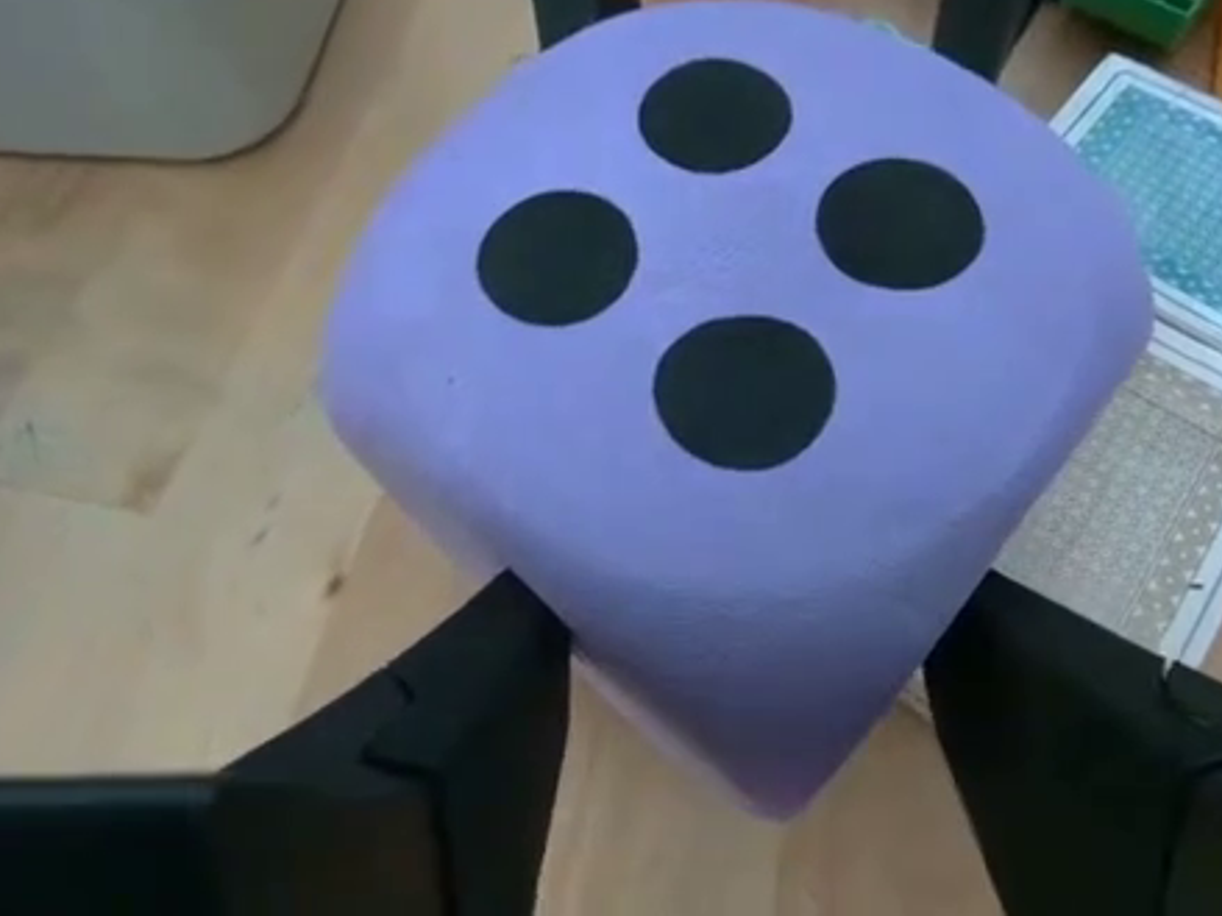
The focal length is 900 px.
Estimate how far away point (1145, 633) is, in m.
0.15
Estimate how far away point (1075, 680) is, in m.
0.07
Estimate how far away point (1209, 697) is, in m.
0.07
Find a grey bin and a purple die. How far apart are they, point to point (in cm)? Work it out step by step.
Grey bin: at (23, 34), depth: about 20.2 cm
Purple die: at (741, 321), depth: about 8.0 cm
Gap in the image plane: about 17.0 cm
Depth gap = 20.2 - 8.0 = 12.2 cm
Distance = sqrt(gap in the image plane^2 + depth gap^2) = sqrt(17.0^2 + 12.2^2) = 20.9 cm
